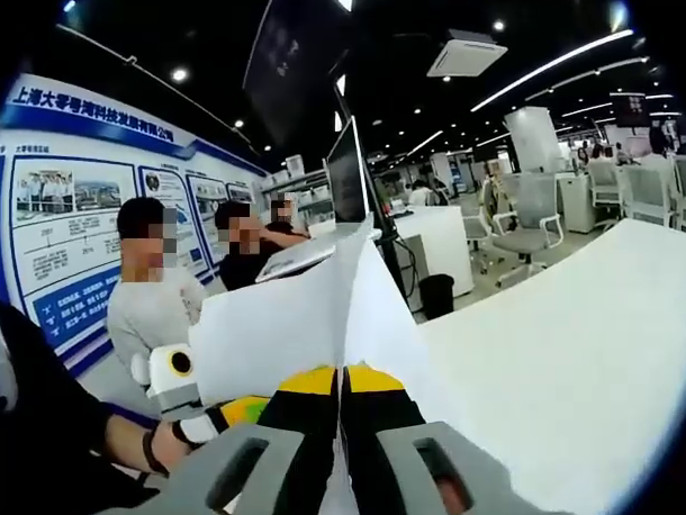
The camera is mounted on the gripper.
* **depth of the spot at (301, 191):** 4.75 m
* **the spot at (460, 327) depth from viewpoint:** 0.31 m
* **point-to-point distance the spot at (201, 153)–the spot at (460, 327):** 3.24 m
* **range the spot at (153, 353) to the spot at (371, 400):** 0.21 m
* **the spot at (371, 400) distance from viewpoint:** 0.08 m
